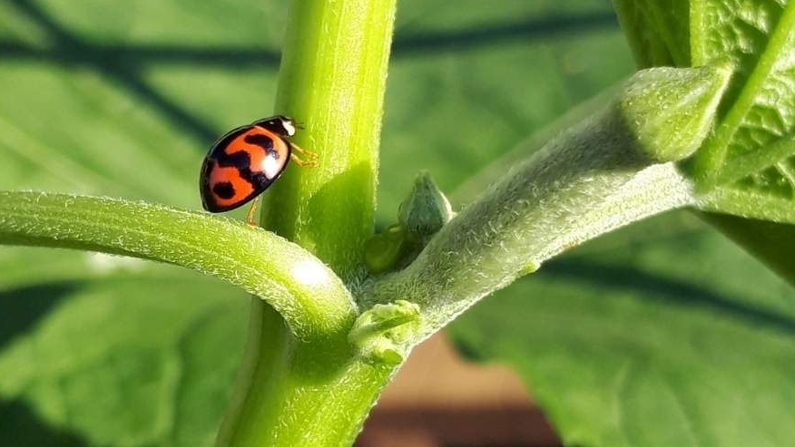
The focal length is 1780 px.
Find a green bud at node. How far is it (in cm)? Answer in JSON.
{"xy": [424, 210], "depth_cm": 8.3}
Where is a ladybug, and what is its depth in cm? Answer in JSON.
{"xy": [249, 163], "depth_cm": 10.2}
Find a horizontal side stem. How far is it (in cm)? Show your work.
Location: (563, 196)
Opposite edges: (361, 307), (726, 82)
Size in the image = sqrt((726 - 361)^2 + (307 - 82)^2) = 429 px
Physical size ≈ 1.9 cm
Depth = focal length * physical size / size in the image = 1780 * 1.9 / 429 = 7.9 cm
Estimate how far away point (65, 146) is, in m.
0.15
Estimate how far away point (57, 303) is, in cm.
13.7
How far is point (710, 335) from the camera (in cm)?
13.2
